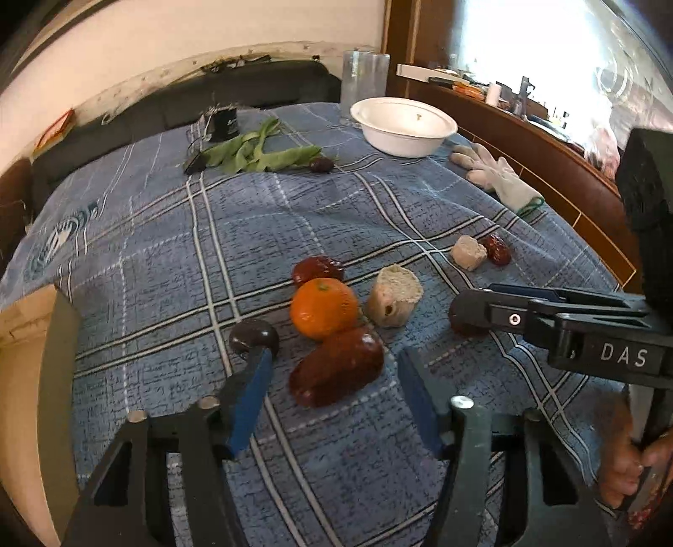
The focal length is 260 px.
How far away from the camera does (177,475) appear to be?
0.268ft

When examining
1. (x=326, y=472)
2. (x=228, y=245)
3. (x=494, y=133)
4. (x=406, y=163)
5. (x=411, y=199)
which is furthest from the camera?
(x=494, y=133)

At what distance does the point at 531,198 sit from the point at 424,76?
77.1cm

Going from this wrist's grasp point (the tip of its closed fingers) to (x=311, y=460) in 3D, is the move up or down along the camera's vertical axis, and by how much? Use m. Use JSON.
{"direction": "down", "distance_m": 0.046}

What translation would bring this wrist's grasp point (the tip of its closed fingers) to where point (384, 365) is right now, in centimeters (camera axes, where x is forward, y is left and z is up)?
(0.0, -2.6, -0.9)

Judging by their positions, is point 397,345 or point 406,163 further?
point 406,163

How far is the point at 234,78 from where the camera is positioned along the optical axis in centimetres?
82.6

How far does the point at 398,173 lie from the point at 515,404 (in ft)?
0.79

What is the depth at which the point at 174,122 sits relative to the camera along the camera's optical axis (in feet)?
2.67

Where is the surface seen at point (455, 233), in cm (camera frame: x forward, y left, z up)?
(20.9, -10.6, 4.4)

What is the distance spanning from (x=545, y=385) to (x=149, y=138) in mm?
716

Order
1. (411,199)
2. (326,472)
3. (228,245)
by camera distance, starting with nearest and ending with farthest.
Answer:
(326,472)
(228,245)
(411,199)

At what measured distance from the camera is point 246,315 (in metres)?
0.15

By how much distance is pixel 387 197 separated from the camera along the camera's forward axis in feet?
0.70

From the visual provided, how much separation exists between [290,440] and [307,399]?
0.97 inches

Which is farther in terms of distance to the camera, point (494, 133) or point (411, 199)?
point (494, 133)

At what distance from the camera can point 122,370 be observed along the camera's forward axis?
112mm

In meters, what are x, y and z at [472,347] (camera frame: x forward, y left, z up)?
(0.138, -0.084, -0.039)

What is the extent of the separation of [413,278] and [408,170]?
7.30 inches

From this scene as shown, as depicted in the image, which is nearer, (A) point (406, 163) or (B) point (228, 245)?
(B) point (228, 245)

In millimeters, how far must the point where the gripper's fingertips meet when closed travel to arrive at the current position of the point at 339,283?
35

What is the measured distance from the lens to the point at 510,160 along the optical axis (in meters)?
0.52

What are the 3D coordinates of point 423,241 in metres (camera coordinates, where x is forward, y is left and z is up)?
(0.199, -0.071, 0.033)

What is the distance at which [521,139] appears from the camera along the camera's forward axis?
0.46 metres

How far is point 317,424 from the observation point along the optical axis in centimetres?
11.0

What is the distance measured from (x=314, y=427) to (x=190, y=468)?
7.3cm

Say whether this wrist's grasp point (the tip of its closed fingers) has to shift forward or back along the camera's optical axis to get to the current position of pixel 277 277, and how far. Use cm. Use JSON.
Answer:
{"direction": "forward", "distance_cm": 3.7}
